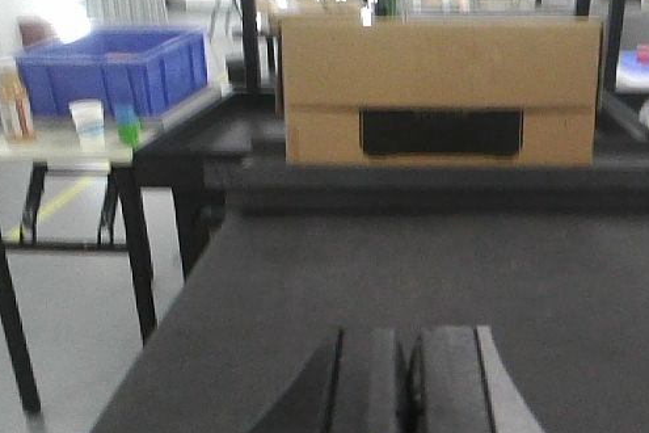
The longest side of the cardboard box at (479,92) is approximately 0.45 m.
The real width of the cardboard box at (479,92) is roughly 0.21 m.
Relative to the camera, the blue bin at (150,68) sits at a depth of 1.47 m.
Comparing the bottle at (12,99) with the cardboard box at (479,92), the object at greater depth is the bottle.
